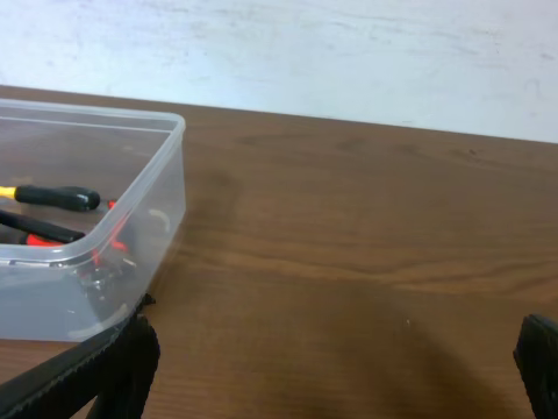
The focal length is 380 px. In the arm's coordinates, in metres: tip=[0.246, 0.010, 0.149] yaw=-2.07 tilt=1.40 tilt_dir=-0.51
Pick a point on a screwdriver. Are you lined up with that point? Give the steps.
Screwdriver: at (74, 198)
Spot straight below the gripper: below the picture
Gap right in the picture ≈ -0.240 m
Gap up in the picture ≈ 0.240 m
Picture right, in the arm's axes = (cos(yaw), sin(yaw)) = (cos(-2.07), sin(-2.07)) = (-0.479, -0.878)
Picture up, in the arm's axes = (-sin(yaw), cos(yaw)) = (0.878, -0.479)
Move = gap right * picture right + gap up * picture up = -0.240 * (-0.479, -0.878) + 0.240 * (0.878, -0.479) = (0.326, 0.096) m
Target = tip + move = (0.246, 0.010) + (0.326, 0.096) = (0.572, 0.106) m
Distance to move = sqrt(0.326^2 + 0.096^2) = 0.340 m
Lined up (within 0.02 m)? 0.340 >= 0.02, so no
